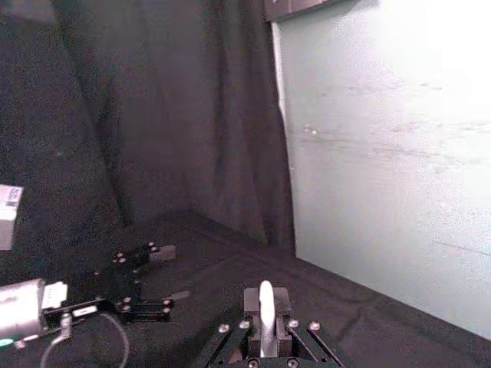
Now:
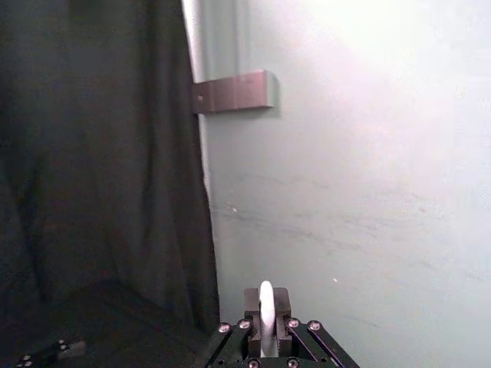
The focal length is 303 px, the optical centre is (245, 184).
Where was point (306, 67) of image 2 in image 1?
out of view
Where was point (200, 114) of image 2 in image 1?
[274, 23]
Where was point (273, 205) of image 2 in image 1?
[363, 121]
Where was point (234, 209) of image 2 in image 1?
[314, 132]
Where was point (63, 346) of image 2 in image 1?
[153, 248]
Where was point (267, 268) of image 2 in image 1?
[352, 196]
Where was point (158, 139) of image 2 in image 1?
[228, 55]
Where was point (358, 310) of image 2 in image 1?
[473, 238]
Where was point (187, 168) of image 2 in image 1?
[260, 87]
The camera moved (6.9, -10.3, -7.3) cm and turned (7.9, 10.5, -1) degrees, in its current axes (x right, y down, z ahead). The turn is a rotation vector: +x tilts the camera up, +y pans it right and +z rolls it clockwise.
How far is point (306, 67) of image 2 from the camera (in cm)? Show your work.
Match in image 1: out of view, so can't triangulate
Depth by eye ≈ 70.6 cm
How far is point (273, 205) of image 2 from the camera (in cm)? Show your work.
Match in image 1: (363, 121)
Lens distortion: small
Without the rotation = (363, 121) rotated by (-7.9, -10.5, 1) degrees = (302, 167)
Shift in y = 167 - 205 = -38 px
Pixels from centre = 167 - 184 = -17 px
Depth = (focal length · move down - pixels from centre · move ahead) / shift = (303 · (-10.3) - (-17) · (-7.3)) / (-38) = (-3120.9 - 124.1) / (-38) = -3245 / (-38) = 85.4 cm
